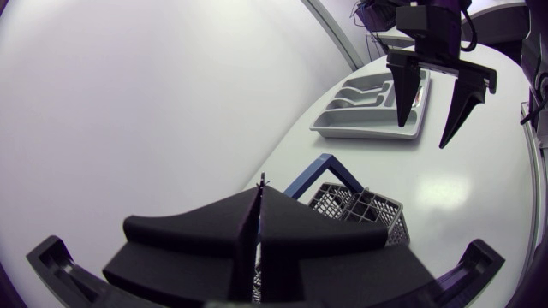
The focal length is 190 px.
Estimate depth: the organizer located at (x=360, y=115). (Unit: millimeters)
About 520 millimeters.
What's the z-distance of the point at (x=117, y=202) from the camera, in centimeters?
About 52.4 centimeters.
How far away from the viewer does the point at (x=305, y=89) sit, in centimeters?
About 97.3 centimeters.
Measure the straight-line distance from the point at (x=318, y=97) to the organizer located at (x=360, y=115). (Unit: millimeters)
About 520 millimeters.
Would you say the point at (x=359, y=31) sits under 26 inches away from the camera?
No.
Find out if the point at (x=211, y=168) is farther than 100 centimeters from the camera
No.
